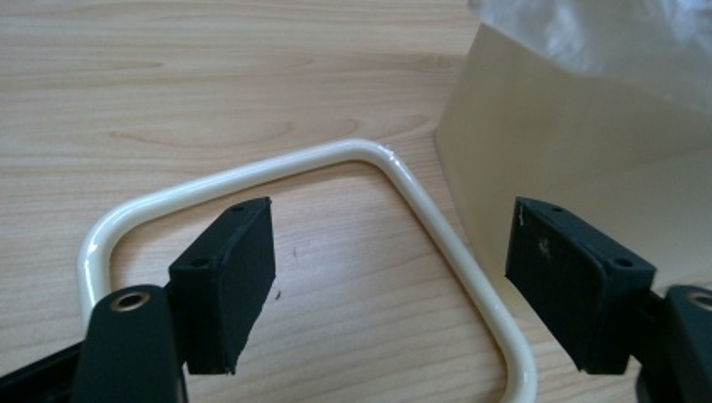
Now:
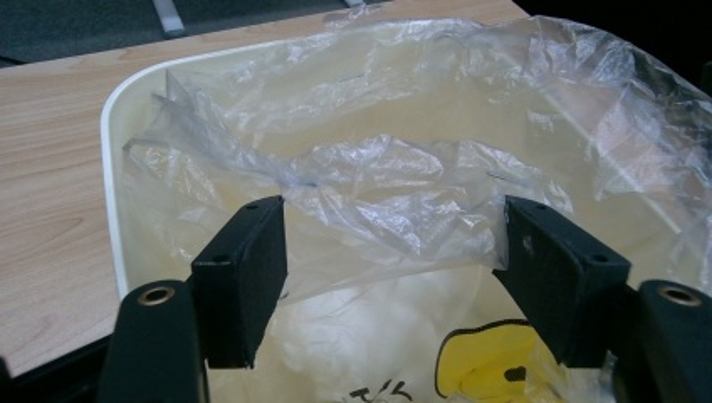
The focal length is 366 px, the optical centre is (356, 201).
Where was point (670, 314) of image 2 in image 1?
on the gripper
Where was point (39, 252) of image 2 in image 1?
[278, 74]
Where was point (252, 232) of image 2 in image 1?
on the gripper
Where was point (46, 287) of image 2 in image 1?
[285, 102]
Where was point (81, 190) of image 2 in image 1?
[310, 39]
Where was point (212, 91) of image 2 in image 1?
out of view
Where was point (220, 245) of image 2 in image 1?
on the gripper
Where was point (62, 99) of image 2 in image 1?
out of view
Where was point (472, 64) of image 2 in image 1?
out of view
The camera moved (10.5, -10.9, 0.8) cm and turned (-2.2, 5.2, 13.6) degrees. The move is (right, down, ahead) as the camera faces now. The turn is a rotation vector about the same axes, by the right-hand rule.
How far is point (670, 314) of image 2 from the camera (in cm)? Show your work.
Match in image 1: it moves with the camera, so can't triangulate
Depth by eye ≈ 5.6 cm
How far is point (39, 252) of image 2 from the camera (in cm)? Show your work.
Match in image 1: (278, 74)
Lens distortion: small
Corrected for the turn = (278, 74) rotated by (2.2, -5.2, -13.6) degrees = (211, 81)
Parallax in x = 211 - 39 = 172 px
Pixels from centre = 211 - 356 = -145 px
Depth = (focal length * move right - pixels from centre * move ahead) / parallax = (366 * 10.5 - (-145) * 0.8) / 172 = (3843 - (-116)) / 172 = 3959 / 172 = 23.0 cm
